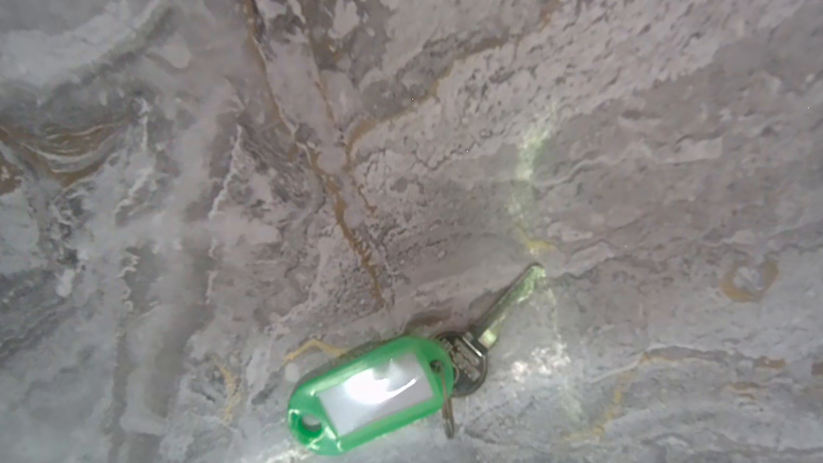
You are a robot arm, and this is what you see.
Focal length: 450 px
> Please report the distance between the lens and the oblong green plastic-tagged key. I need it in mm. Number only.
123
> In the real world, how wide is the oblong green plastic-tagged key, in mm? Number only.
22
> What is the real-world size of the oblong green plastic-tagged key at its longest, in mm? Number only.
49
